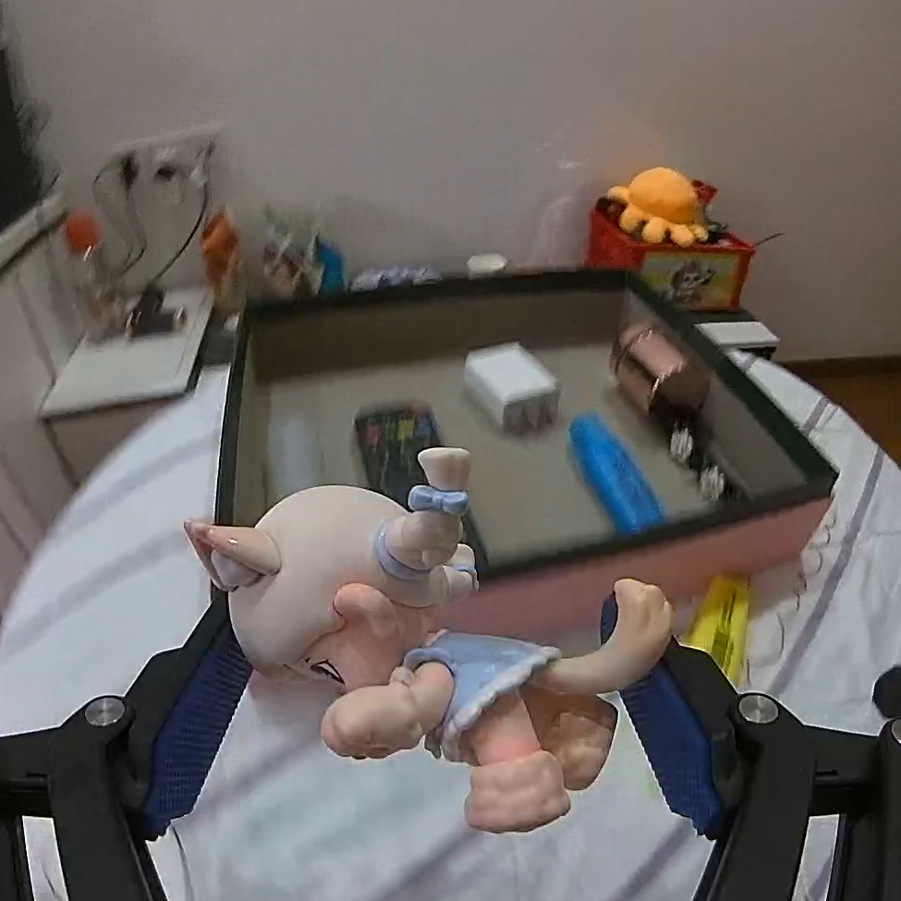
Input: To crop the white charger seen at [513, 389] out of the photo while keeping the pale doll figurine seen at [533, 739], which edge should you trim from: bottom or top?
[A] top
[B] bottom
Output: A
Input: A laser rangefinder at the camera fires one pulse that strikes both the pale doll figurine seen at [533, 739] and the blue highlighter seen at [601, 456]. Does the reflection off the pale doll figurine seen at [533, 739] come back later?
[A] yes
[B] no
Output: B
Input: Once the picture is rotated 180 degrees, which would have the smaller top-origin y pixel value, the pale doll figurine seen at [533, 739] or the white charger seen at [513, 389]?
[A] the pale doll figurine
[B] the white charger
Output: A
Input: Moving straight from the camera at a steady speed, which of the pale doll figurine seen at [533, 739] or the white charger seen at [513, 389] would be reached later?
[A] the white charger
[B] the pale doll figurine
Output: A
